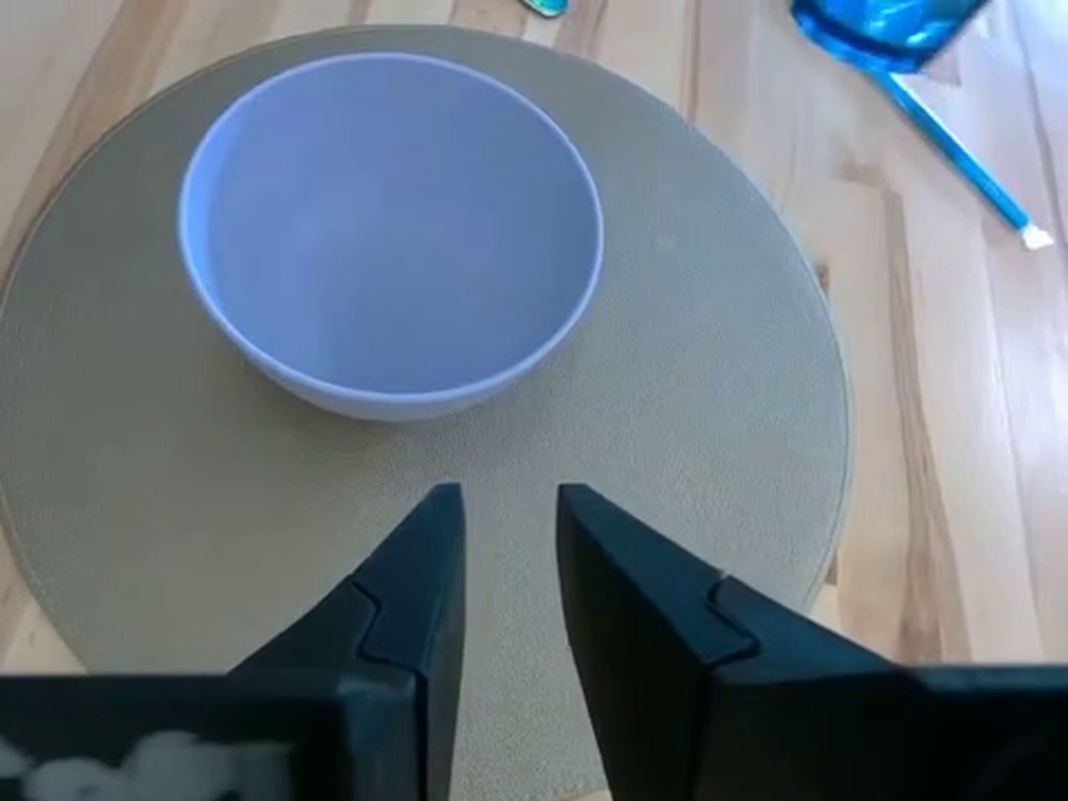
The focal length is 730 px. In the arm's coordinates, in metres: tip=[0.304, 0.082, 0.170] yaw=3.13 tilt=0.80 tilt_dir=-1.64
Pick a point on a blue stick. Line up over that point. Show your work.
Blue stick: pixel (979, 169)
Going straight down, the gripper lands at: (454, 652)
Error right in the picture ≈ 0.290 m
Error up in the picture ≈ 0.256 m
Picture right, in the arm's axes = (cos(yaw), sin(yaw)) = (cos(3.13), sin(3.13)) = (-1.000, 0.012)
Picture up, in the arm's axes = (-sin(yaw), cos(yaw)) = (-0.012, -1.000)
Move = error right × picture right + error up × picture up = 0.290 × (-1.000, 0.012) + 0.256 × (-0.012, -1.000) = (-0.293, -0.253) m
Target = tip + move = (0.304, 0.082) + (-0.293, -0.253) = (0.011, -0.171) m
Distance to move = √((-0.293)² + (-0.253)²) = 0.387 m
Lined up already (within 0.02 m)? 0.387 ≥ 0.02, so no
